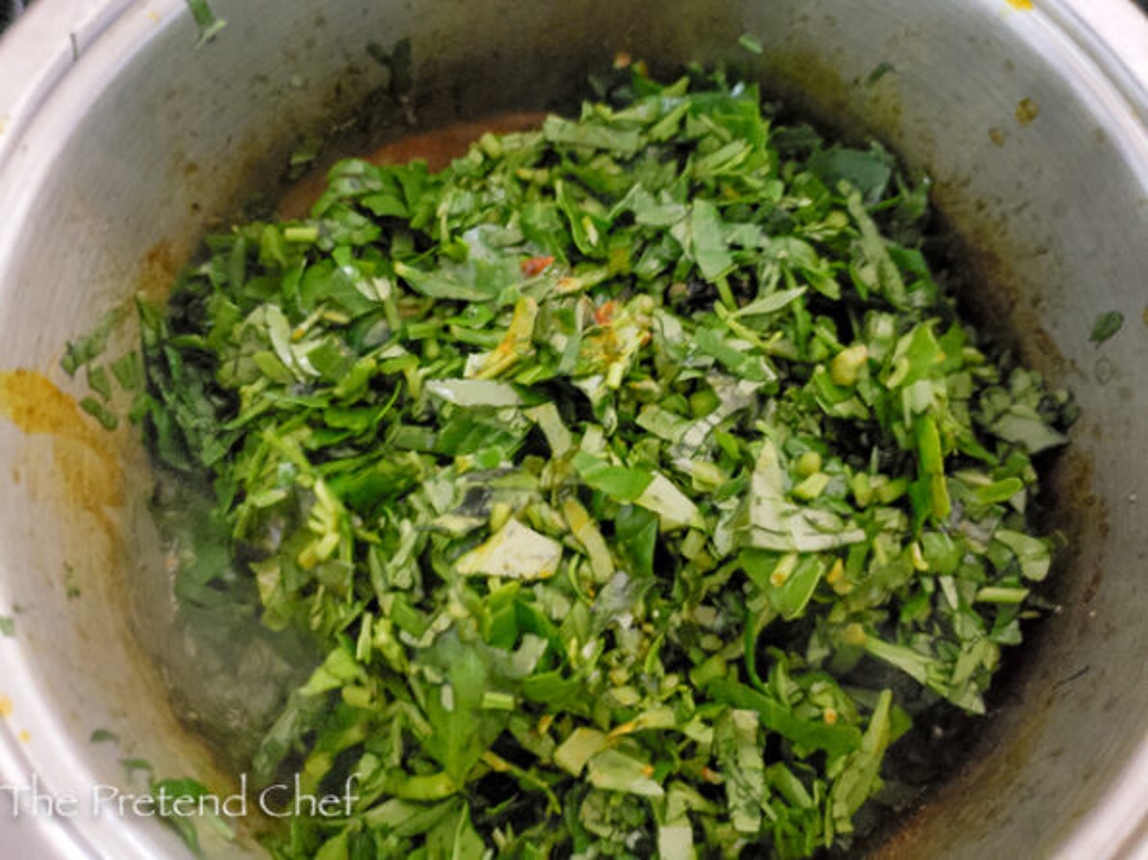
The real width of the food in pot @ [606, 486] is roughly 18.0 centimeters.
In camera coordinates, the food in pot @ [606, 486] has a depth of 24.0 centimeters.
